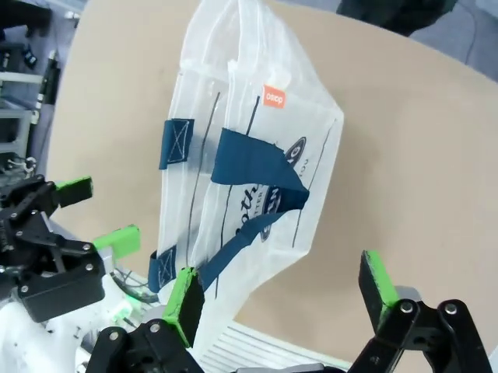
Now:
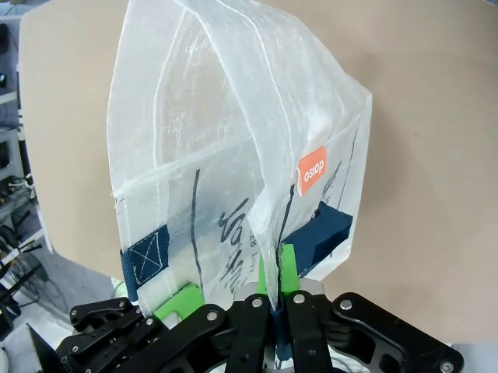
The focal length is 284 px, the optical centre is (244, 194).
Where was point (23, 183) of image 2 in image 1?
[22, 163]
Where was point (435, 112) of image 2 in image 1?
[399, 141]
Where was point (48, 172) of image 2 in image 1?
[68, 137]
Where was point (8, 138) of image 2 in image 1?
[21, 117]
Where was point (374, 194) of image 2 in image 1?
[341, 201]
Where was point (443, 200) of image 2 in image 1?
[400, 216]
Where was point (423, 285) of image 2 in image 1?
hidden
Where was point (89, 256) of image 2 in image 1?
[77, 223]
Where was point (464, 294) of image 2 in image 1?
hidden
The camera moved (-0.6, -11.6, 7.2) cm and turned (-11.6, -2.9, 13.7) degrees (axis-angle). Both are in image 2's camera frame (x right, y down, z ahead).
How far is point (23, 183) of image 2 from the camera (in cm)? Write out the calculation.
In image 1: (22, 163)
Lens distortion: too large to triangulate
Estimated depth: about 210.6 cm
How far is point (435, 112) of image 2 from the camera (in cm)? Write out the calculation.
In image 1: (399, 141)
Lens distortion: too large to triangulate
Estimated depth: about 28.1 cm
